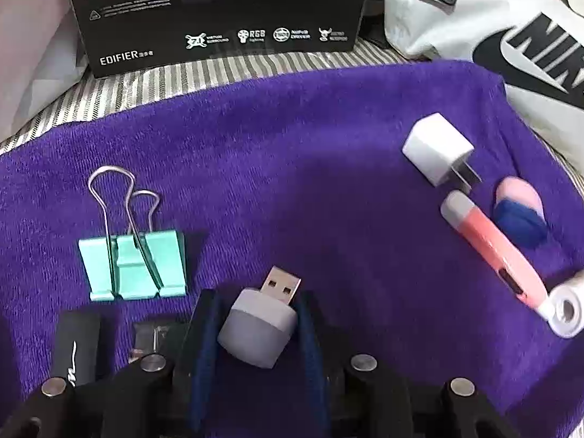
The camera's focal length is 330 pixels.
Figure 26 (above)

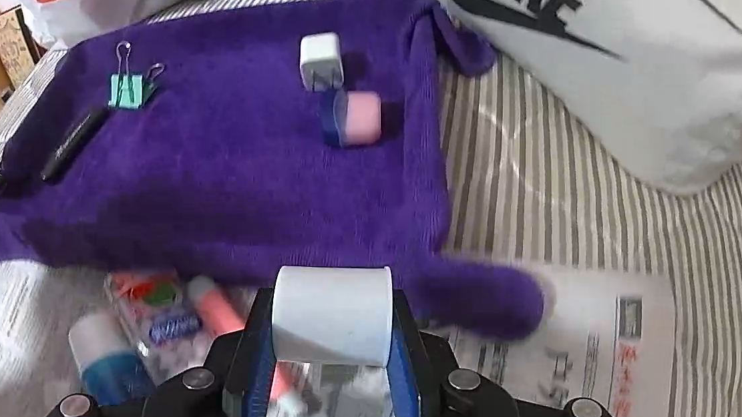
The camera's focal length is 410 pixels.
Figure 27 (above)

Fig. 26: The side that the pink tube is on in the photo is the right.
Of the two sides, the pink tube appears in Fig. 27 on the left.
